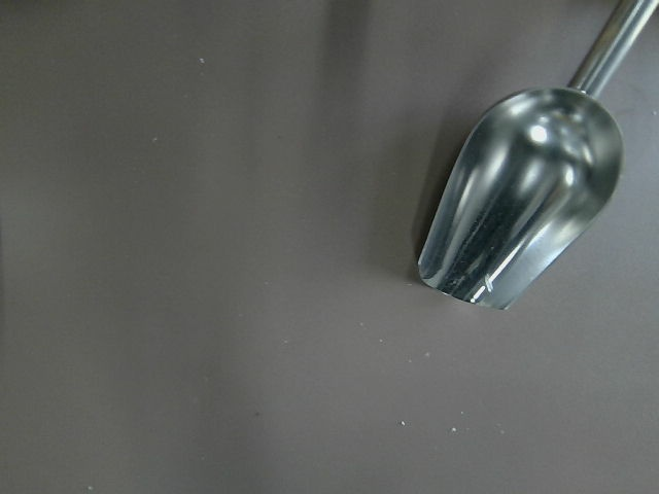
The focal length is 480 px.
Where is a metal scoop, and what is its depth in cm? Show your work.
Position in the image: (536, 172)
Edges: (485, 113), (617, 179)
Apparent span = √((617 - 485)² + (179 - 113)²) = 148 px
Actual span ≈ 9.1 cm
Depth = focal length · actual span / apparent span = 480 · 9.1 / 148 = 29.5 cm
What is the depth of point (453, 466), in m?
0.362
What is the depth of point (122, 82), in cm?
29.2
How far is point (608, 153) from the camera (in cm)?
28.3
